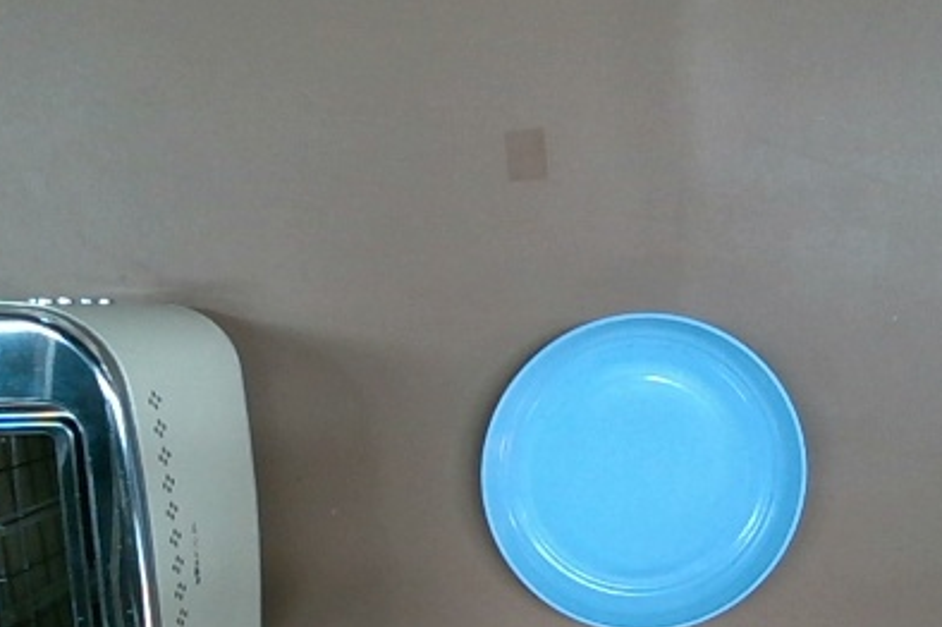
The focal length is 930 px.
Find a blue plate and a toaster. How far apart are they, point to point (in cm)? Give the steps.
Blue plate: at (644, 472), depth: about 58.2 cm
Toaster: at (10, 561), depth: about 42.6 cm
Gap across the image: about 31.2 cm
Depth gap = 58.2 - 42.6 = 15.6 cm
Distance = sqrt(gap across the image^2 + depth gap^2) = sqrt(31.2^2 + 15.6^2) = 34.9 cm
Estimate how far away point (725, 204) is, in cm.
56.3
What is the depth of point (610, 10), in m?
0.544
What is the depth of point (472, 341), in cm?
57.3
